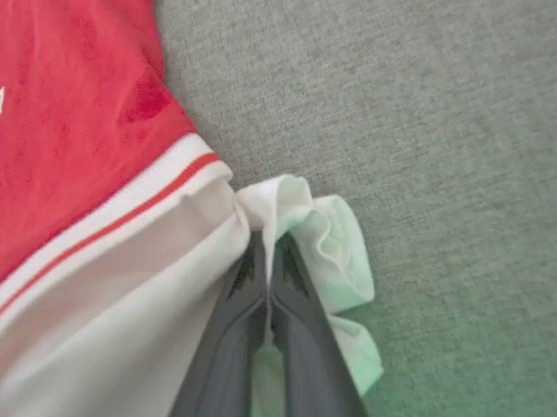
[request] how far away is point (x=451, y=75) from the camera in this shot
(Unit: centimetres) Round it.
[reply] 10 cm.
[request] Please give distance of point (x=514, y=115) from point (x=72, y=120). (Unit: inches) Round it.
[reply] 5 in.
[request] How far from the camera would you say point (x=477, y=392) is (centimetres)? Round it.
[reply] 8 cm.
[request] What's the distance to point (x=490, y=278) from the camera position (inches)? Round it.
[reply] 3 in.
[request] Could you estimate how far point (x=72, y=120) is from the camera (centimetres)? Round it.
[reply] 12 cm.
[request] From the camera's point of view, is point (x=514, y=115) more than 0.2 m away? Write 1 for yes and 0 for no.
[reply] 0
